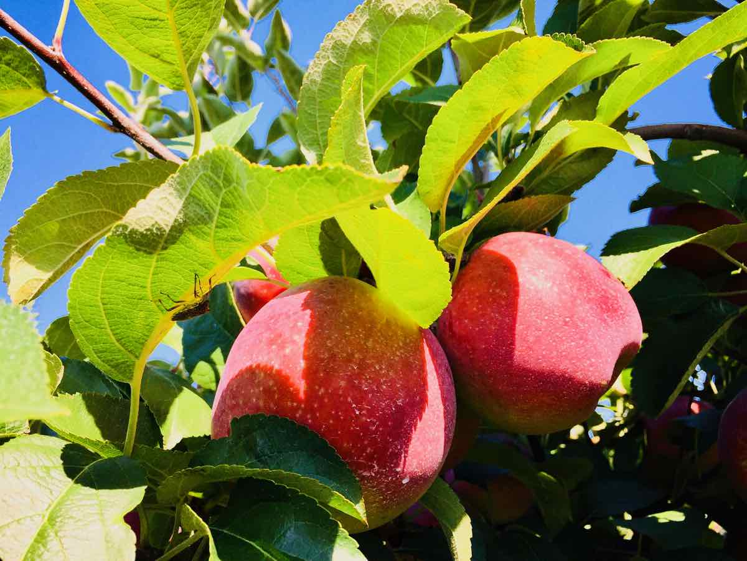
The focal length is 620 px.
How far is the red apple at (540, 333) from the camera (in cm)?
20.8
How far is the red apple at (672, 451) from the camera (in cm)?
42.8
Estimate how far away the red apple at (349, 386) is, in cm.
17.5
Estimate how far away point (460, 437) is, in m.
0.259
